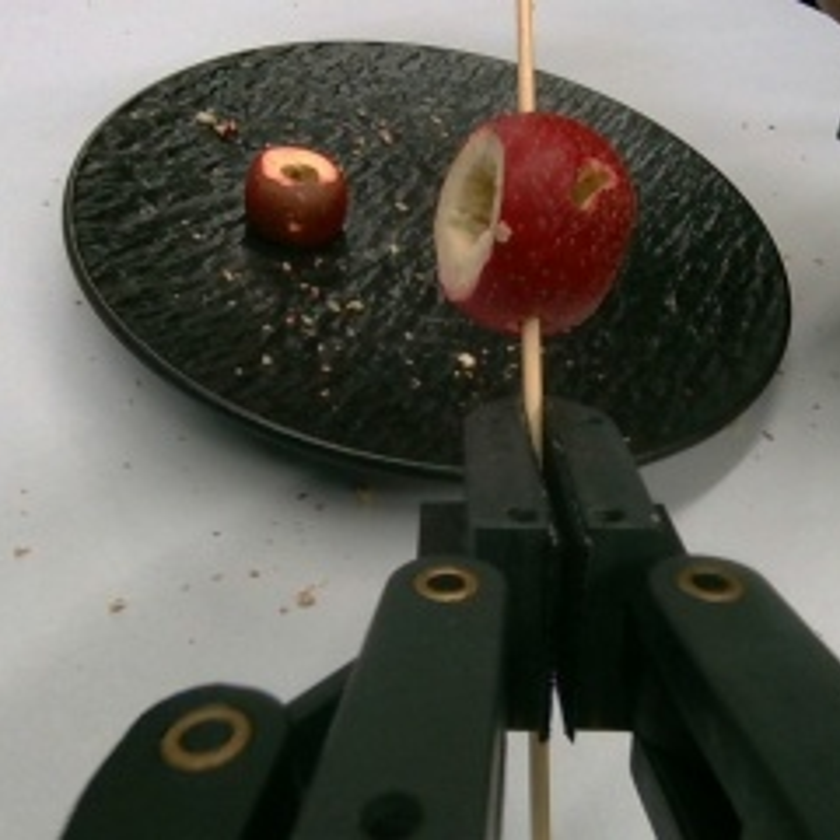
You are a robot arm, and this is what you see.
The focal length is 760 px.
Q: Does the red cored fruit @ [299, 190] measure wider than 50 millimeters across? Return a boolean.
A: false
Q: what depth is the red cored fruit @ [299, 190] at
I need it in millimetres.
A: The estimated depth of the red cored fruit @ [299, 190] from the camera is 209 millimeters.
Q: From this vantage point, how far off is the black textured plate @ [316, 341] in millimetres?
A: The black textured plate @ [316, 341] sits 192 millimeters from the camera.
